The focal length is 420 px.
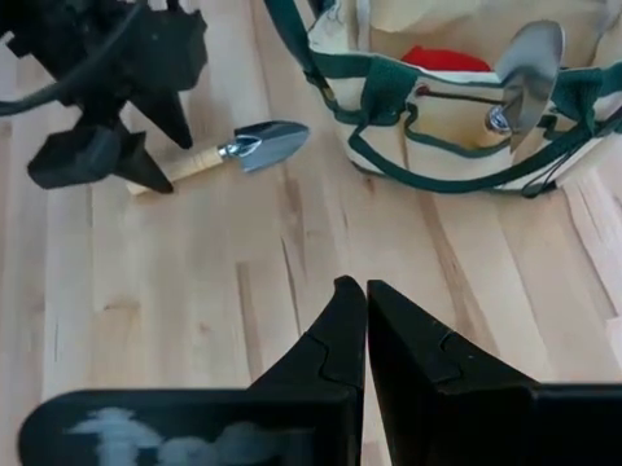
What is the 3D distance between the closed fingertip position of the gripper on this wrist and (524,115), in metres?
0.163

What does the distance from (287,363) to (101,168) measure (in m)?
0.243

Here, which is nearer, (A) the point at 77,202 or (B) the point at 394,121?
(B) the point at 394,121

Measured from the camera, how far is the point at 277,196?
37.2 cm

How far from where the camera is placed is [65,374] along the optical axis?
35.8cm

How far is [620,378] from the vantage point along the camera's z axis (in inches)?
10.95

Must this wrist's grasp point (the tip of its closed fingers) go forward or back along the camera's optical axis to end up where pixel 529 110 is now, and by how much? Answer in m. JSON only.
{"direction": "forward", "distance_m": 0.101}

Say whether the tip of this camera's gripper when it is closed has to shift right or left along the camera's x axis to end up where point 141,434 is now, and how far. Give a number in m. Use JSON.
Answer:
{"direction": "left", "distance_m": 0.030}

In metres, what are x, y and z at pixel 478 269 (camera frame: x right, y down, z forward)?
(0.130, 0.028, 0.319)

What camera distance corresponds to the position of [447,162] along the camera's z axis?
10.40 inches

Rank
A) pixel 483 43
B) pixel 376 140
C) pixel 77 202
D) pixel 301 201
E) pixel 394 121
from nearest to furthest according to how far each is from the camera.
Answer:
pixel 394 121 → pixel 376 140 → pixel 483 43 → pixel 301 201 → pixel 77 202

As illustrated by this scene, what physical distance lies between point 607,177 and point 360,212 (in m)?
0.197

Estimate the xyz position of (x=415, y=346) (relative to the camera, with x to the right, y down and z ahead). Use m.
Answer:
(0.017, 0.019, 0.069)

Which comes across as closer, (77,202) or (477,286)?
(477,286)

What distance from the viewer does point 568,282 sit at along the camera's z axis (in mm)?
303

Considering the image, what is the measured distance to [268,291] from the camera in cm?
34.6

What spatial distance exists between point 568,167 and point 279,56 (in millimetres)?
283

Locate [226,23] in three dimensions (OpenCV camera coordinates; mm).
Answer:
(-89, -221, 446)

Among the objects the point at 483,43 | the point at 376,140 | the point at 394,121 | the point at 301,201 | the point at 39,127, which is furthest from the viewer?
the point at 39,127

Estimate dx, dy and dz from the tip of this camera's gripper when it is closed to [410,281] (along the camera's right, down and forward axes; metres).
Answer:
(0.062, 0.020, 0.218)

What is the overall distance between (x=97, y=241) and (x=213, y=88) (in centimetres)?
18.2

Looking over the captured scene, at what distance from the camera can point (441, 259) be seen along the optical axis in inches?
12.87

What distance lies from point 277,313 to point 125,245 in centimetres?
15.7

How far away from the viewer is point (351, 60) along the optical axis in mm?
226

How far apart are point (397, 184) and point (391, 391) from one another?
0.947 ft

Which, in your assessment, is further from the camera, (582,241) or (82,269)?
(82,269)

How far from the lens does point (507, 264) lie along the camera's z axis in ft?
1.035
